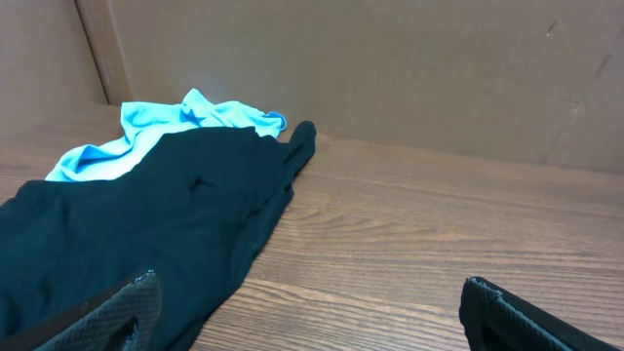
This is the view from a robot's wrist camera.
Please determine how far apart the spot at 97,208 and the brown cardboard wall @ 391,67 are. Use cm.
approximately 46.5cm
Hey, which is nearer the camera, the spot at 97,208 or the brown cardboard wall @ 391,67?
the spot at 97,208
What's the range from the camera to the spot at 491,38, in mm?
approximately 487mm
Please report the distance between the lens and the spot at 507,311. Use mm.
approximately 74mm
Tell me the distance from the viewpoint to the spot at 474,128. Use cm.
approximately 57.1cm
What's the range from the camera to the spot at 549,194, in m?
approximately 0.490m
